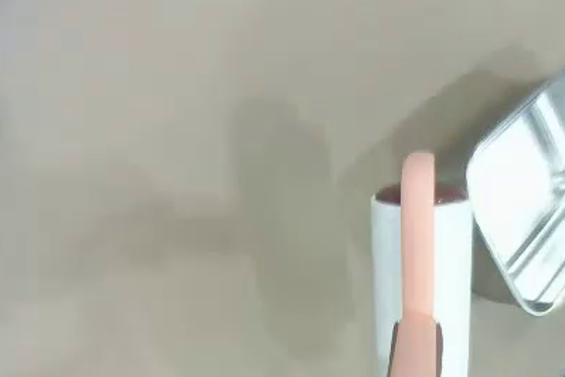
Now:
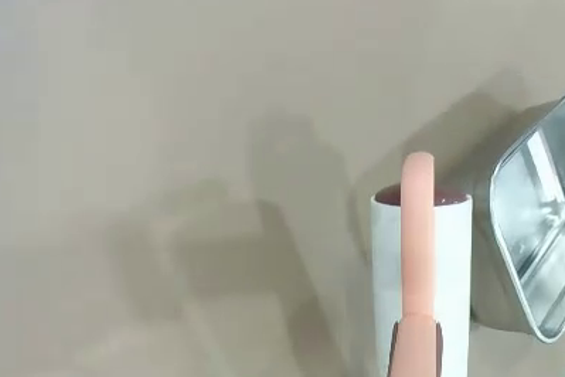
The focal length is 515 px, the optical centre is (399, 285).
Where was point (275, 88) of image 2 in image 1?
[262, 92]
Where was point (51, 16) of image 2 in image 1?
[53, 57]
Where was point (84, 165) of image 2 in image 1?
[93, 181]
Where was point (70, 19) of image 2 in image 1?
[69, 57]
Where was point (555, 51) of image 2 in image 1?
out of view
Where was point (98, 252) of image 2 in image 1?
[111, 253]
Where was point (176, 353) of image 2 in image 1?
[182, 332]
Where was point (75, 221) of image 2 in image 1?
[90, 229]
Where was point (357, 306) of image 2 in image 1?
[350, 283]
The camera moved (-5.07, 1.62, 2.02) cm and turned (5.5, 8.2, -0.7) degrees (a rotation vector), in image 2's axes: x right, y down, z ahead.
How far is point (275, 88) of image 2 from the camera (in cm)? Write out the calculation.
Same point in image 1: (262, 92)
Lens distortion: too large to triangulate
Depth ≈ 24.2 cm
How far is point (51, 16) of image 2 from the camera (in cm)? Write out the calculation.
Same point in image 1: (53, 57)
Lens distortion: too large to triangulate
Depth ≈ 15.9 cm
